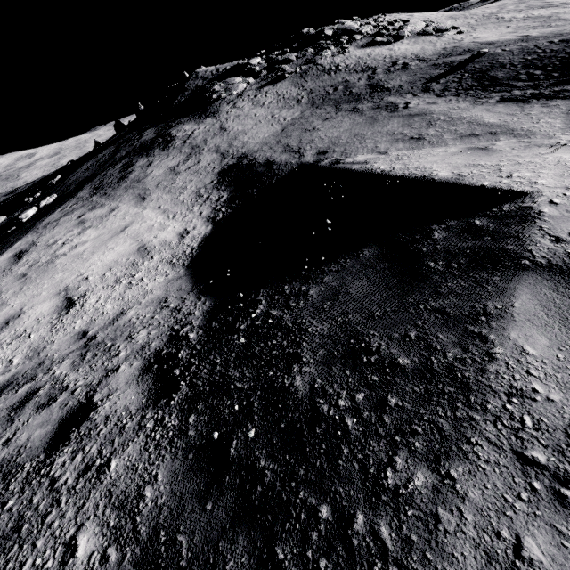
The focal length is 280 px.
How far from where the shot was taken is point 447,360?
2.01 meters

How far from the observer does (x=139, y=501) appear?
218 centimetres

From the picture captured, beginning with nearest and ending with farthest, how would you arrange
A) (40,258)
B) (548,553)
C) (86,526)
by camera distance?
(548,553) → (86,526) → (40,258)

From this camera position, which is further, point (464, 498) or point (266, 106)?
point (266, 106)

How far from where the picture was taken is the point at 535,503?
50.8 inches

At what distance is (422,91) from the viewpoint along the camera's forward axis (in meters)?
11.5

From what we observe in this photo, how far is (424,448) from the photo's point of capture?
1.63 metres

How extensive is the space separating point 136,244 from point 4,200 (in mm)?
60533

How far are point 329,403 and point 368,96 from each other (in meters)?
14.7

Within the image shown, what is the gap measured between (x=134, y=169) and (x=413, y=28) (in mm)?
21526

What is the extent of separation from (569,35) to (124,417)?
18549 mm

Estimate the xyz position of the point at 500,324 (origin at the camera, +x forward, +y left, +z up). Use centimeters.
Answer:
(205, -154, -28)

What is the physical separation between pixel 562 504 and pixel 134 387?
3.68m

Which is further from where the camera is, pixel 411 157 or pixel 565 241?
pixel 411 157

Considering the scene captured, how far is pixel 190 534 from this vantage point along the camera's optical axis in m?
1.84

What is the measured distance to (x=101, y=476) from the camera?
246 centimetres

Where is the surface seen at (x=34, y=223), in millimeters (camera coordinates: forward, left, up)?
(11328, 9965, 2425)

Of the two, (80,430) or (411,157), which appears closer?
(80,430)

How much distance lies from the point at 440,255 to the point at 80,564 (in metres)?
3.90

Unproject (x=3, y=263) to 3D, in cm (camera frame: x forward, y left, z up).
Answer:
(824, 815, 63)

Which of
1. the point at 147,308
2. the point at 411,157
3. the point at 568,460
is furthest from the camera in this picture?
the point at 411,157

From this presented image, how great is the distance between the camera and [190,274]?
629 centimetres

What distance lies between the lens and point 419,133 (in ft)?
25.8
